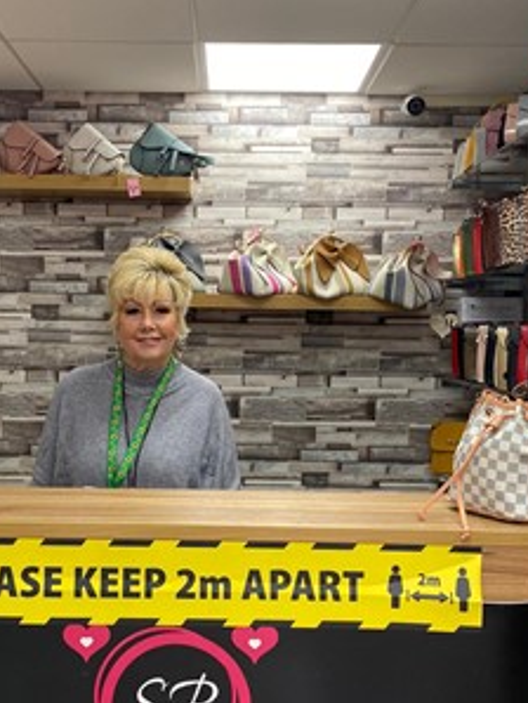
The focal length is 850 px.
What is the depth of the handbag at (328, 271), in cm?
392.2
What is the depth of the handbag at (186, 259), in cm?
396.5
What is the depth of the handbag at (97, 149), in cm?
389.3
